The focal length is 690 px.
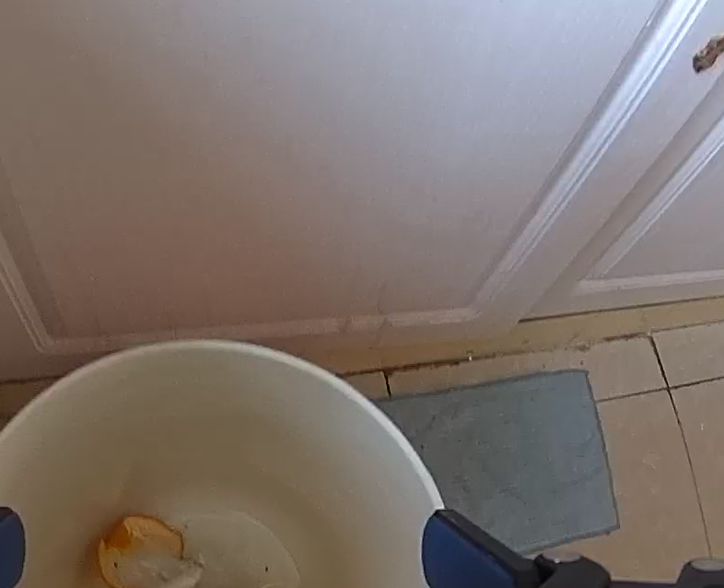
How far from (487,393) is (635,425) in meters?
0.241

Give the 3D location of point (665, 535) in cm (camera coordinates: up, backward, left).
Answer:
(-32.3, -86.7, -44.5)

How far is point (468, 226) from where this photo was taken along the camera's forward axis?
22.84 inches

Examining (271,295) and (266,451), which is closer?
(266,451)

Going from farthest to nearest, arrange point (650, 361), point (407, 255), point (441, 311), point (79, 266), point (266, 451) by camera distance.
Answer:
1. point (650, 361)
2. point (441, 311)
3. point (407, 255)
4. point (79, 266)
5. point (266, 451)

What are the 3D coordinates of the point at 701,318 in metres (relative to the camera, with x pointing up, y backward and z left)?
(-0.028, -1.033, -0.563)

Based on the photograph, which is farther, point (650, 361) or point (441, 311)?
point (650, 361)

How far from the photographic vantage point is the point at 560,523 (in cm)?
83.9

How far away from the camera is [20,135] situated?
0.365 meters

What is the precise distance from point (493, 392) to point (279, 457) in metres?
0.510

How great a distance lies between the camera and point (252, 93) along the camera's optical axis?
1.262 ft

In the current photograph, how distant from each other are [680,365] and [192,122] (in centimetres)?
88.2

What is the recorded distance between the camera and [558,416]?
0.907 m

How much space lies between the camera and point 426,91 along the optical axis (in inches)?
16.31

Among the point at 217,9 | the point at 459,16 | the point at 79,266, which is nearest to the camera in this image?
the point at 217,9

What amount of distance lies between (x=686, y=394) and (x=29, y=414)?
961mm

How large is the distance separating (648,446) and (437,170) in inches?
25.06

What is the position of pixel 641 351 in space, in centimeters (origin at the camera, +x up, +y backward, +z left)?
(-7.8, -99.1, -43.2)

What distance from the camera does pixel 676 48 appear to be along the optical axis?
410mm

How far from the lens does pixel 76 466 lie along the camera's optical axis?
0.383 metres

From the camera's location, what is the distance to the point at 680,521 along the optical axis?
88.3cm

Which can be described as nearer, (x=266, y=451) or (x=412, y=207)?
(x=266, y=451)

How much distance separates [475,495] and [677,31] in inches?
23.85
